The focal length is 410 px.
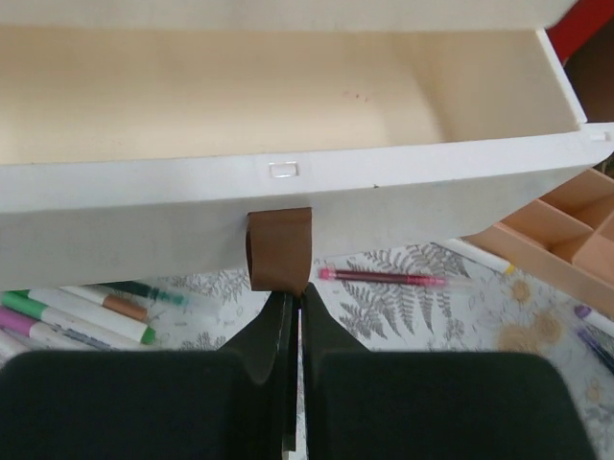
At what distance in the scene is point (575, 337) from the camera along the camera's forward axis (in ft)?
1.25

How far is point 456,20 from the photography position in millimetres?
151

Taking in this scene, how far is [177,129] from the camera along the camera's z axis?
18.4 cm

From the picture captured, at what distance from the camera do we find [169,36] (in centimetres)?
19.3

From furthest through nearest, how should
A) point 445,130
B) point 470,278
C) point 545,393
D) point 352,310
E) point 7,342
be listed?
1. point 470,278
2. point 352,310
3. point 7,342
4. point 445,130
5. point 545,393

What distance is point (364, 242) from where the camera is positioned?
0.17 m

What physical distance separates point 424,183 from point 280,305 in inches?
2.23

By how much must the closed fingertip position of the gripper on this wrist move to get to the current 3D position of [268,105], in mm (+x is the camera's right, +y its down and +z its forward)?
(-15, -80, 49)

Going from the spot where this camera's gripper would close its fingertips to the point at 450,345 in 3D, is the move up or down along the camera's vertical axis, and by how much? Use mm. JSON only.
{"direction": "down", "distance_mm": 80}

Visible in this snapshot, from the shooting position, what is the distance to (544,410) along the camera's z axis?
31 mm

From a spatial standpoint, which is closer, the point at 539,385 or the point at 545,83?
the point at 539,385

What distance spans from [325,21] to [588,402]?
1.305 feet

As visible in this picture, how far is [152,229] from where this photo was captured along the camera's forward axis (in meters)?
0.12

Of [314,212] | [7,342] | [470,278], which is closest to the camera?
[314,212]

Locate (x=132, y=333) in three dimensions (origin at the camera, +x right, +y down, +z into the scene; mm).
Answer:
(-125, 75, 294)

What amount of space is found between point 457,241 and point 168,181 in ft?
1.06

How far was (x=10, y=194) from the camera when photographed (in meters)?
0.10

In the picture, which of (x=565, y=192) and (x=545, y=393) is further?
(x=565, y=192)

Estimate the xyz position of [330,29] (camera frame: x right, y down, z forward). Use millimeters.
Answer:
(8, -68, 139)

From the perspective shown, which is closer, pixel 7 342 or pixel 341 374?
pixel 341 374

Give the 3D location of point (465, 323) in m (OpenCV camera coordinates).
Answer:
(0.141, 0.083, 0.364)

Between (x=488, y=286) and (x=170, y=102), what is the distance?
0.32 m

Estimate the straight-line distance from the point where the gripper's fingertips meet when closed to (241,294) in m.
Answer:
0.19

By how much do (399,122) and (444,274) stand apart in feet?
0.67

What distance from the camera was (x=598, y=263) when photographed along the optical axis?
0.39 m

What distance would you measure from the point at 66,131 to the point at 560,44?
317 millimetres

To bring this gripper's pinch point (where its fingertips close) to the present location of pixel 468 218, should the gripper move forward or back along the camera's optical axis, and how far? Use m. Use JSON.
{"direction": "forward", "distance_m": 0.020}
